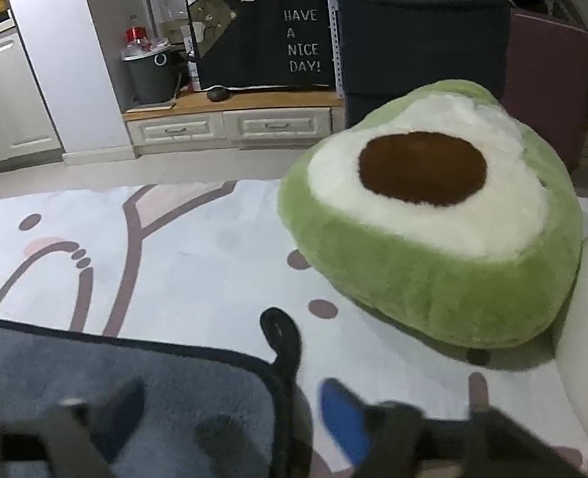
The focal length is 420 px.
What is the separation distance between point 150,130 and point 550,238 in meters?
2.005

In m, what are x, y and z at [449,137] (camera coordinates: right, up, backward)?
(0.085, 0.056, -0.211)

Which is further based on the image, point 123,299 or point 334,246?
point 123,299

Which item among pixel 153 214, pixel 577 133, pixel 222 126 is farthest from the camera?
pixel 222 126

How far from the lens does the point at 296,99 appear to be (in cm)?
180.1

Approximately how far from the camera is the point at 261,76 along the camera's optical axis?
1.797 meters

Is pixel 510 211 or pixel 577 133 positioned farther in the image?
pixel 577 133

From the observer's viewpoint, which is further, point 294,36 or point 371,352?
point 294,36

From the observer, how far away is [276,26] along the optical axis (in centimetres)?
163.9

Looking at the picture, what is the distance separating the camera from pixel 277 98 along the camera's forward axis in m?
1.817

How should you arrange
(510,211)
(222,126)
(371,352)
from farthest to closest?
(222,126) > (371,352) > (510,211)

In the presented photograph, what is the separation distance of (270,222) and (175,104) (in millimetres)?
1779

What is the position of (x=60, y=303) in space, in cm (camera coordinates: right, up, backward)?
(-16.3, -4.3, -25.8)

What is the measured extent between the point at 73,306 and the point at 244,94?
5.794ft

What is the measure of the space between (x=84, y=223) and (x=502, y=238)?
12.39 inches

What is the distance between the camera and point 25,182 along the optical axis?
201.3cm

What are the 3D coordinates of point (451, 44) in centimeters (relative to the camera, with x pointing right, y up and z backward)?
(34.6, 41.9, -78.2)

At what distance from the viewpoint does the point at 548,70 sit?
1278 mm

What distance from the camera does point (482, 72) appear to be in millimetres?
819

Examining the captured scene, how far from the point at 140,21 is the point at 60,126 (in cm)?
70.7

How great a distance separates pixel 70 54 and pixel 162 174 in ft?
2.510

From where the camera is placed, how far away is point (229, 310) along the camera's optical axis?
0.810ft

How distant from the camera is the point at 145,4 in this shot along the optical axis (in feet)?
6.162
